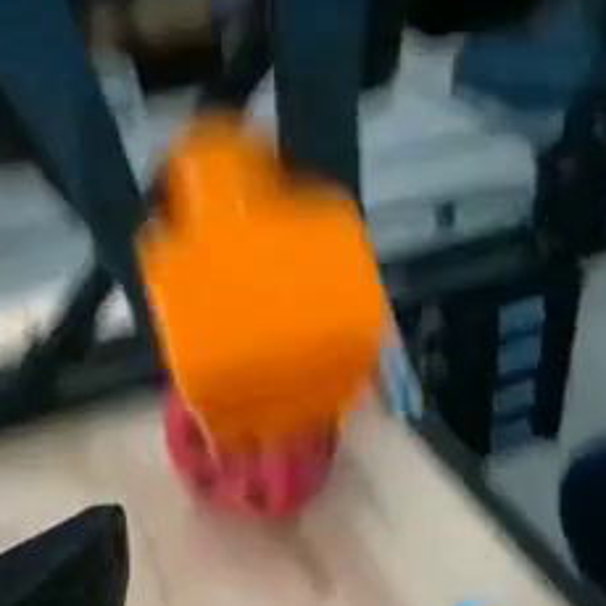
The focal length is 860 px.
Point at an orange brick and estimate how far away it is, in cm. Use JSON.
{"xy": [259, 299], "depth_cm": 11.5}
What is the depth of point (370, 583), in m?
0.454
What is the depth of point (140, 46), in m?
0.186
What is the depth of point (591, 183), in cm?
69.1
